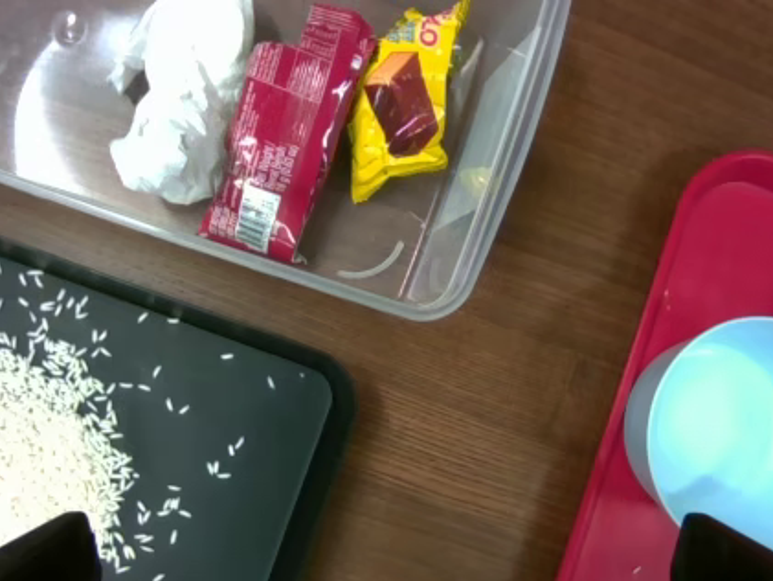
For pointing straight at the red wrapper seen at (302, 85), is the needed shift up or down in the camera frame?
Answer:
Up.
Before approaching the yellow wrapper seen at (399, 116), how far must I move horizontally and vertically to be lined up?
Answer:
4 mm right, then 40 mm up.
sideways + vertical offset from gripper axis to the black tray seen at (232, 563)
Answer:
79 mm left, then 163 mm down.
Required end-effector translation to the white tissue seen at (191, 37)?
Answer:
88 mm left, then 74 mm up, then 222 mm forward.
How far must the arm move sideways so the gripper is aligned with the red wrapper seen at (302, 85)?
Answer:
39 mm left.
How far does the hand have to reach forward to get level with the yellow wrapper seen at (399, 116)?
Answer:
Approximately 222 mm.
